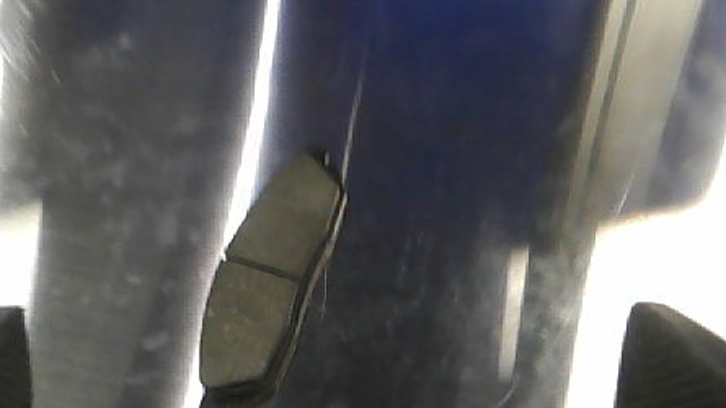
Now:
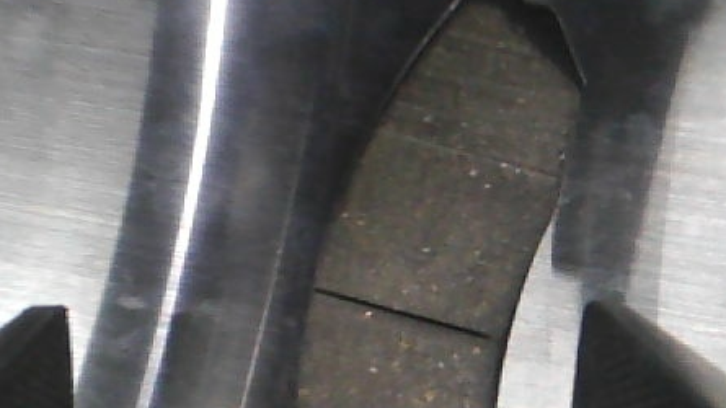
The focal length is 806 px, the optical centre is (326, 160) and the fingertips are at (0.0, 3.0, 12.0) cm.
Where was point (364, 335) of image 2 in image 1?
[241, 273]
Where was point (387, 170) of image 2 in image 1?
[262, 209]
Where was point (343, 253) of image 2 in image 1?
[238, 240]
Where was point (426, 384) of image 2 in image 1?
[265, 294]
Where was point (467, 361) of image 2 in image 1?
[284, 285]
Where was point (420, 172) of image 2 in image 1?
[274, 208]
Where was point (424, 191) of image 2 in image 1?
[275, 215]
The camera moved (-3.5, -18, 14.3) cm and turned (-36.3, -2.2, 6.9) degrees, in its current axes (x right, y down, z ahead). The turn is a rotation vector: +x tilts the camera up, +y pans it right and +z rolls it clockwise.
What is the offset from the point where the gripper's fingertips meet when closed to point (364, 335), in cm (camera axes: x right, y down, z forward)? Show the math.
In image 1: (241, 273)
Lens distortion: small
Corrected for the turn = (241, 273) rotated by (36.3, 2.2, -6.9) degrees = (247, -263)
Parallax in y = -263 − 335 = -598 px
Pixels from centre = -263 − 160 = -423 px
Depth = (focal length × move down − pixels from centre × move ahead) / parallax = (806 × (-18) − (-423) × 14.3) / (-598) = (-14508 − (-6048.9)) / (-598) = -8459.1 / (-598) = 14.1 cm
Right of the camera = (x − centre x) × depth / focal length = (364 − 326) × 14.1 / 806 = 0.7 cm
Down from the camera = (y − centre y) × depth / focal length = (335 − 160) × 14.1 / 806 = 3.1 cm
Offset = (right, down, depth) − fingertips = (0.7, 3.1, 14.1) − (0.0, 3.0, 12.0) = (0.7, 0.1, 2.1) cm
Between the fingers? no
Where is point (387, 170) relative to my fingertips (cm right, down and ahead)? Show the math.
In image 1: (262, 209)
Lens distortion: small
Corrected for the turn = (262, 209) rotated by (36.3, 2.2, -6.9) degrees = (257, -350)
Parallax in y = -350 − 170 = -520 px
Pixels from centre = -350 − 160 = -510 px
Depth = (focal length × move down − pixels from centre × move ahead) / parallax = (806 × (-18) − (-510) × 14.3) / (-520) = (-14508 − (-7293)) / (-520) = -7215 / (-520) = 13.9 cm
Right of the camera = (x − centre x) × depth / focal length = (387 − 326) × 13.9 / 806 = 1.1 cm
Down from the camera = (y − centre y) × depth / focal length = (170 − 160) × 13.9 / 806 = 0.2 cm
Offset = (right, down, depth) − fingertips = (1.1, 0.2, 13.9) − (0.0, 3.0, 12.0) = (1.1, -2.8, 1.9) cm
Between the fingers? no
